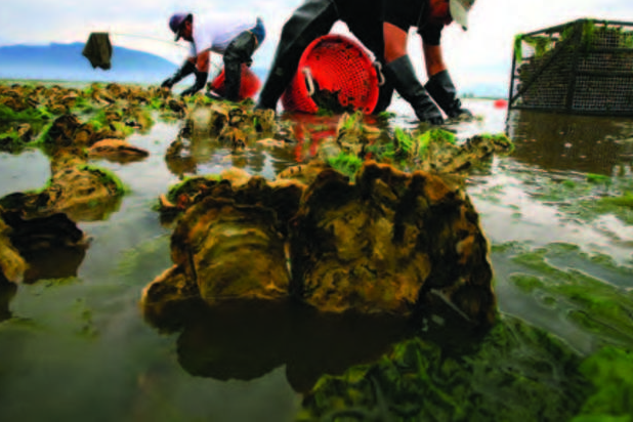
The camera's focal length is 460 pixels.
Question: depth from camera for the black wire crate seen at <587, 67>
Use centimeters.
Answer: 338.7 centimeters

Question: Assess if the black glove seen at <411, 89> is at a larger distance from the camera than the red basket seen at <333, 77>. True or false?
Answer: false

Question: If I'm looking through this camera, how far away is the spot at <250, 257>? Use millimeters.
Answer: 640 millimeters

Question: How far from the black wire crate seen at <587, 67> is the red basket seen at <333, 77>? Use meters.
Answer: 2.210 meters

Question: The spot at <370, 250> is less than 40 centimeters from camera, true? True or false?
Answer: false

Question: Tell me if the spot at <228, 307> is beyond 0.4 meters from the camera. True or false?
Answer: true

